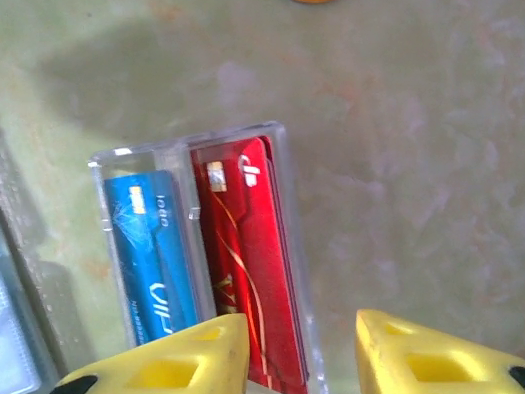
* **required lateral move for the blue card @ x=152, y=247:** left
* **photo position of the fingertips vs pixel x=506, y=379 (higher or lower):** higher
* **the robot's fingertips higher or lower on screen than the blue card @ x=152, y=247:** lower
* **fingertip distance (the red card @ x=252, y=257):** 5cm
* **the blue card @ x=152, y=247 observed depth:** 15cm
